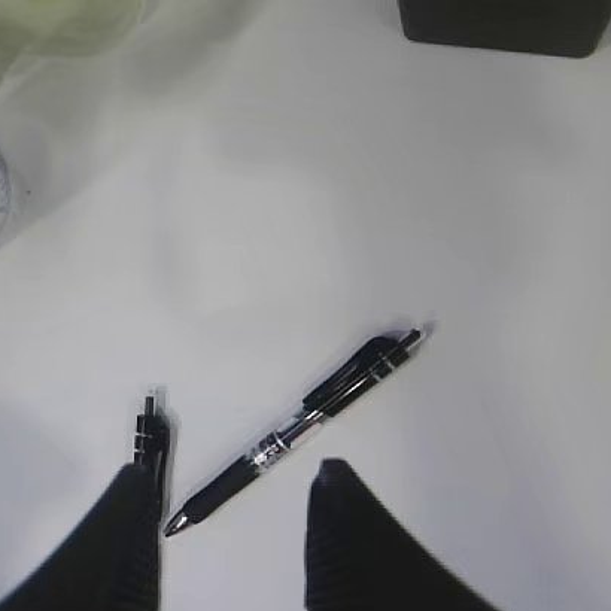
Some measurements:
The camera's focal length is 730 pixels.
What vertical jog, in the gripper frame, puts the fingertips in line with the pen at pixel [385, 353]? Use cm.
Down: 6.1 centimetres.
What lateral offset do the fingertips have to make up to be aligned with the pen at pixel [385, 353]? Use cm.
Right: 6.9 centimetres.
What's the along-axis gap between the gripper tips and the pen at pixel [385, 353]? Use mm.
About 170 millimetres.
